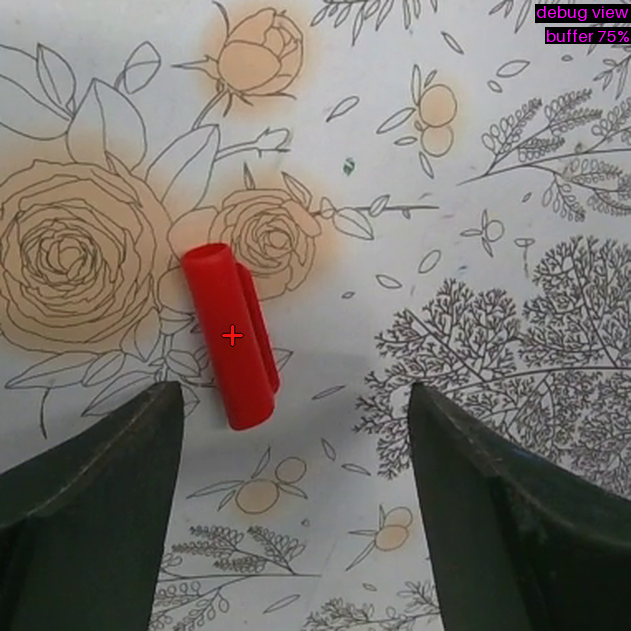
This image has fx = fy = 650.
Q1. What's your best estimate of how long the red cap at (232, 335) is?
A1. About 1.7 inches

